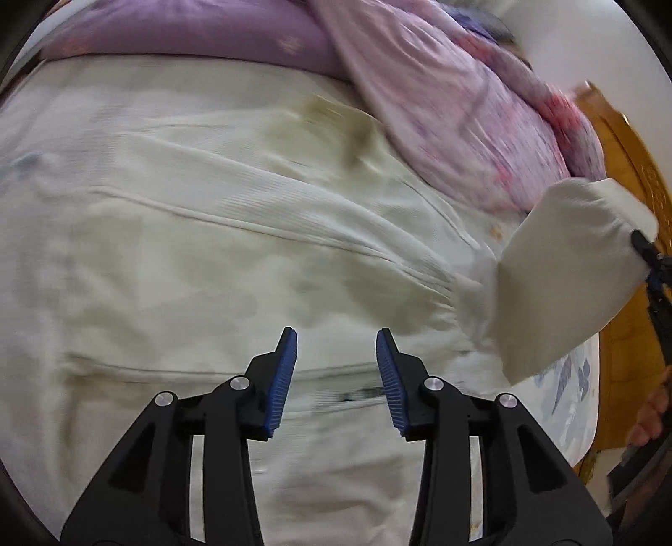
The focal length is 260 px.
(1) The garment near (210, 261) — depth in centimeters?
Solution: 21.5
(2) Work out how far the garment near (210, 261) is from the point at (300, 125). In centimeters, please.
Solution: 19.6
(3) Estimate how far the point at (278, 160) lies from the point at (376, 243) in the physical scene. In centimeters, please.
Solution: 14.9
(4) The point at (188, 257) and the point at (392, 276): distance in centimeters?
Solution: 21.3
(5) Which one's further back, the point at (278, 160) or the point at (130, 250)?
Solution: point at (278, 160)
